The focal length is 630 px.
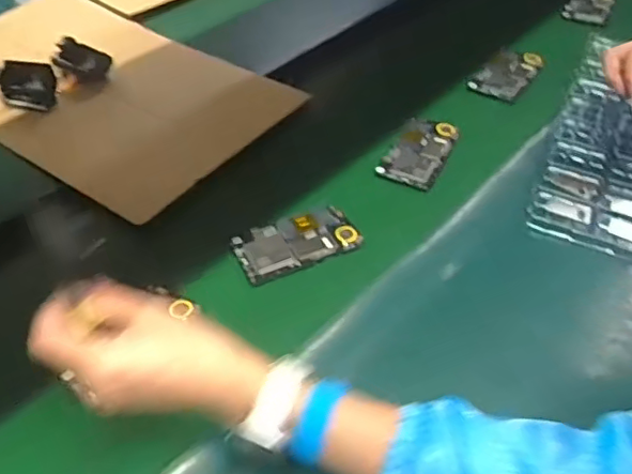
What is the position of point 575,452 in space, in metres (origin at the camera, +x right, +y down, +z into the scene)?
(0.149, 0.124, 0.372)

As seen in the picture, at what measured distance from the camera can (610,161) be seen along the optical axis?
0.719 meters

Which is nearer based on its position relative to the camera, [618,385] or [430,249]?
[618,385]

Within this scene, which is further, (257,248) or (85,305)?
(257,248)

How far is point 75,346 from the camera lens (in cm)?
40.3

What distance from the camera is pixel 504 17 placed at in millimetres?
917

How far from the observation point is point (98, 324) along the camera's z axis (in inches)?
16.68

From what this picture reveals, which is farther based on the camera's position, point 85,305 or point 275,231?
point 275,231

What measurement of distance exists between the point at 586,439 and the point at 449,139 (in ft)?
1.446

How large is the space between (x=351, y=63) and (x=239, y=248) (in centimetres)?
73.8

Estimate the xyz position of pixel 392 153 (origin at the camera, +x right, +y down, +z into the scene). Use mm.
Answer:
(89, -97, 732)

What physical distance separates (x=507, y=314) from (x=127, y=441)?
39.1 cm

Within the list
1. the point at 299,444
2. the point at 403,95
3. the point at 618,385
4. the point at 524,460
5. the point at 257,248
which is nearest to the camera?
the point at 524,460

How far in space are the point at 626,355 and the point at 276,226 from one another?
346 mm

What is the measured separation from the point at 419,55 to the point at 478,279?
0.584m

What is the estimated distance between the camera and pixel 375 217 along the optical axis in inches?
30.33

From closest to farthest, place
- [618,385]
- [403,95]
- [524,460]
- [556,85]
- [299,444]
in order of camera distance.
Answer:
[524,460], [299,444], [618,385], [556,85], [403,95]

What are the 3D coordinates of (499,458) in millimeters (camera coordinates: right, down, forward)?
(106, 127, 370)

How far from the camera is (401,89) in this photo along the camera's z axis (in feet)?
3.861

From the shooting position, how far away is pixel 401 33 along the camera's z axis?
3.636 feet

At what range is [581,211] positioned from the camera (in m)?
0.660

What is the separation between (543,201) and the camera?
0.673 meters

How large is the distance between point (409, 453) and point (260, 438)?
94 millimetres
